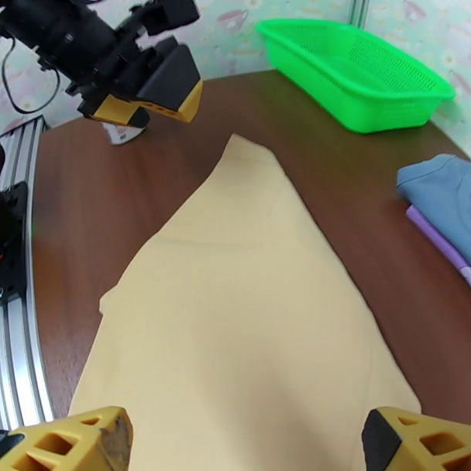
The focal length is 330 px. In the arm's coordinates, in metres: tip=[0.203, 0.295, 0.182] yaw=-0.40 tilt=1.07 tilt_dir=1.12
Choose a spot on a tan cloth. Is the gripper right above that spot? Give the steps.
Tan cloth: at (242, 354)
Going straight down, the gripper lands at: (240, 436)
Error right in the picture: about 0.002 m
Error up in the picture: about 0.072 m
Picture right, in the arm's axes = (cos(yaw), sin(yaw)) = (cos(-0.40), sin(-0.40)) = (0.921, -0.389)
Picture up, in the arm's axes = (-sin(yaw), cos(yaw)) = (0.389, 0.921)
Move = error right * picture right + error up * picture up = 0.002 * (0.921, -0.389) + 0.072 * (0.389, 0.921) = (0.030, 0.066) m
New position = tip + move = (0.203, 0.295) + (0.030, 0.066) = (0.233, 0.361) m
Distance to move = sqrt(0.030^2 + 0.066^2) = 0.072 m
Lined up (within 0.02 m)? 0.072 >= 0.02, so no
